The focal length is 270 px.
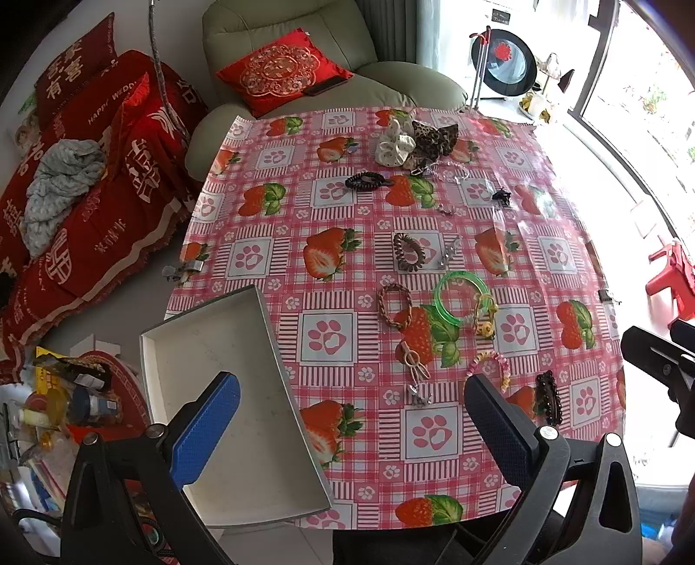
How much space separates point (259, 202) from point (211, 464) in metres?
0.423

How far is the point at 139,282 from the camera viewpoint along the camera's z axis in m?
1.027

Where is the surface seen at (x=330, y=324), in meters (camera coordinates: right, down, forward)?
(-0.026, 0.035, 0.341)

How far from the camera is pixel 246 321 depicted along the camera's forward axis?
1.125 ft

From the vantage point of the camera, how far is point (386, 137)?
17.18 inches

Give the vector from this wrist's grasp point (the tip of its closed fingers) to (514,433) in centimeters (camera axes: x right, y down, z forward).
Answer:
(5.4, 1.0, -6.2)

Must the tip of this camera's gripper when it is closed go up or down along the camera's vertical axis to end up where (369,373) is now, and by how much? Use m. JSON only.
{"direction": "down", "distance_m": 0.058}

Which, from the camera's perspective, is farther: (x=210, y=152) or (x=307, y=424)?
(x=210, y=152)

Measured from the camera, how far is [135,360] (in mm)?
903

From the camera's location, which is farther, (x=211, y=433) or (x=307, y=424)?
(x=307, y=424)

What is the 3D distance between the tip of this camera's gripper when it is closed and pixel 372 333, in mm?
204

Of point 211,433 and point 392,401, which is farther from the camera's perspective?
point 392,401

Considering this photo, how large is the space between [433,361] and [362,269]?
6.07 inches

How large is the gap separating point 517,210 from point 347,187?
0.303m

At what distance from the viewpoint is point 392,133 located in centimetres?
42.6

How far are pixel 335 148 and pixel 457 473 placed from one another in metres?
0.575

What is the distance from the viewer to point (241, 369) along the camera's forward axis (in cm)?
32.1

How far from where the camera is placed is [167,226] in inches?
36.06

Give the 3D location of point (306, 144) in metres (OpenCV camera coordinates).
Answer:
(-0.092, -0.320, 0.491)

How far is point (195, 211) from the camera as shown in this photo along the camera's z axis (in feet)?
1.398

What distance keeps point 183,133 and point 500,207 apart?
103.9cm

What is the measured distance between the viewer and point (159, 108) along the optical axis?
2.064ft

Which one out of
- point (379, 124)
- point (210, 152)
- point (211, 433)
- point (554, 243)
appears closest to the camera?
point (211, 433)

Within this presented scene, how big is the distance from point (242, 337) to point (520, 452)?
13.37 inches

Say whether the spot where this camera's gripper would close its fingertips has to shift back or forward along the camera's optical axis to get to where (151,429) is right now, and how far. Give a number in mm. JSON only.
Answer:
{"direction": "back", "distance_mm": 65}

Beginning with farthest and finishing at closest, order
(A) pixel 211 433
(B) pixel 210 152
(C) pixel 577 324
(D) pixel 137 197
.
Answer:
(D) pixel 137 197 → (B) pixel 210 152 → (C) pixel 577 324 → (A) pixel 211 433

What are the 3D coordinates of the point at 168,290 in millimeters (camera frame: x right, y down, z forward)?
(-816, -31, 1002)
